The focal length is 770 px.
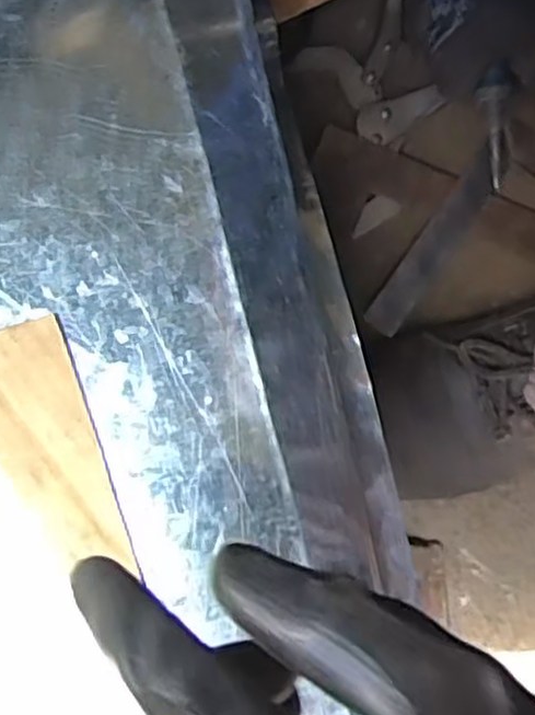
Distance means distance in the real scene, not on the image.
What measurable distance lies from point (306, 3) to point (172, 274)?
12.91 inches

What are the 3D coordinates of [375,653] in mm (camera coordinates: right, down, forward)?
(25, 69, 204)

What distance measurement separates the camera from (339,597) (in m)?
0.21

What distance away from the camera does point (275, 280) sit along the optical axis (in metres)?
0.34

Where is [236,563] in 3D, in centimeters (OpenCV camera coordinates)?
(-0.9, 5.3, 21.8)

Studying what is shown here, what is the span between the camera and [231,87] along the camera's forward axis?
0.34 meters

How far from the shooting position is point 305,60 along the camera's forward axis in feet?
1.95

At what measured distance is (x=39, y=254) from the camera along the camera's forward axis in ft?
1.07

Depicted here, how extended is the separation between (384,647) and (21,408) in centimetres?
18.4

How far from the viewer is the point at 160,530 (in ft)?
1.10

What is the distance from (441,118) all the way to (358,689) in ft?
1.62

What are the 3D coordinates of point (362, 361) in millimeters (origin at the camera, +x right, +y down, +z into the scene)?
(45, -1, 384)

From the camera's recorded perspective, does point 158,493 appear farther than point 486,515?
No

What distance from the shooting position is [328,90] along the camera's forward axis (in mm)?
594

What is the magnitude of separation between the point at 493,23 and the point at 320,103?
19.0 centimetres

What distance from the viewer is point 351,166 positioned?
1.947 ft

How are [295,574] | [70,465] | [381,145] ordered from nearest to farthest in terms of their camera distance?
[295,574] → [70,465] → [381,145]

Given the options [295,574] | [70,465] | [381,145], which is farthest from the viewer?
[381,145]

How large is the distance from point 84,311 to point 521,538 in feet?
1.38

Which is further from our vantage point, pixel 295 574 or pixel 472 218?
pixel 472 218

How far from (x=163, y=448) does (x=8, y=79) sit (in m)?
0.18

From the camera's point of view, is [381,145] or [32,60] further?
[381,145]

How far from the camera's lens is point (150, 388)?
0.33m
